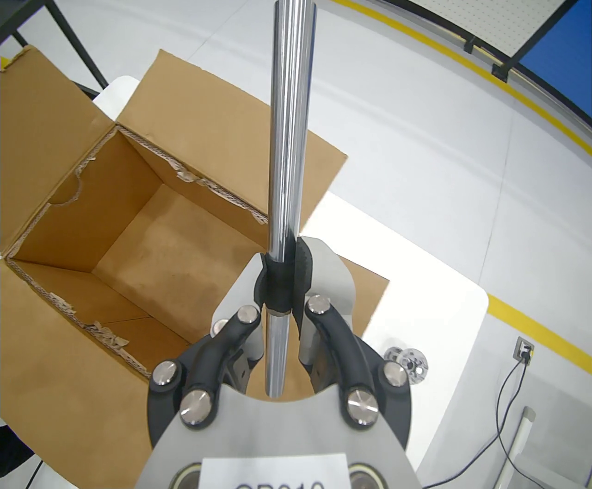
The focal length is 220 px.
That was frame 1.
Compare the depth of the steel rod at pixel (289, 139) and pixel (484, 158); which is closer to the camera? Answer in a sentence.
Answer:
The closer one is the steel rod at pixel (289, 139).
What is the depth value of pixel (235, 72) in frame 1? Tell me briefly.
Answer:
Maybe 124.7 centimetres.
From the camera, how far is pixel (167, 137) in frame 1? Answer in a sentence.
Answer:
Pixel (167, 137) in frame 1 sits about 29.6 centimetres away.
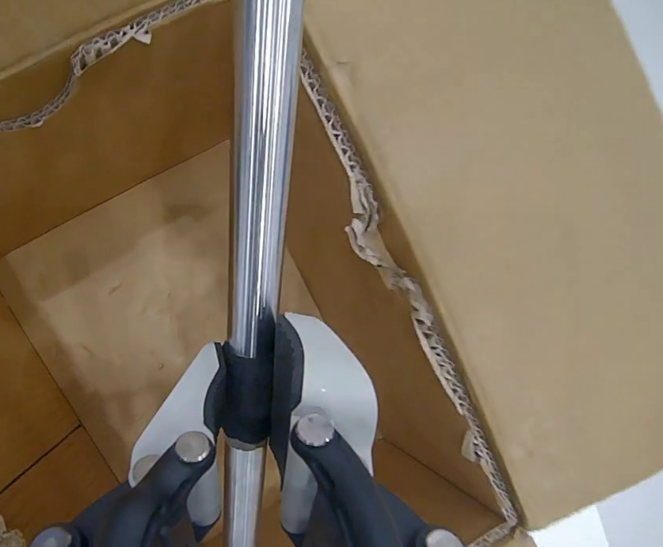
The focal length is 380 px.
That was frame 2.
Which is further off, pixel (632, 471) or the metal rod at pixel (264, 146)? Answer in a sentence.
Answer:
It would be pixel (632, 471).
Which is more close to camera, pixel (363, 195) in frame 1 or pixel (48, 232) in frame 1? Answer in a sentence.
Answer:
Pixel (48, 232) in frame 1 is the nearer one.
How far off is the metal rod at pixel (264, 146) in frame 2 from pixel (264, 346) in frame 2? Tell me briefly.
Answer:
About 5.5 centimetres, straight-line.
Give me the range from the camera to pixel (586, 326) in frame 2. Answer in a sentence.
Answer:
The camera is 20.2 centimetres from pixel (586, 326) in frame 2.
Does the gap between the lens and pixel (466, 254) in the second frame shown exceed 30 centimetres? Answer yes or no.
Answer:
No
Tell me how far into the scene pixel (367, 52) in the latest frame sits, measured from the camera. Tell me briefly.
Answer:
Close to 18.4 centimetres.
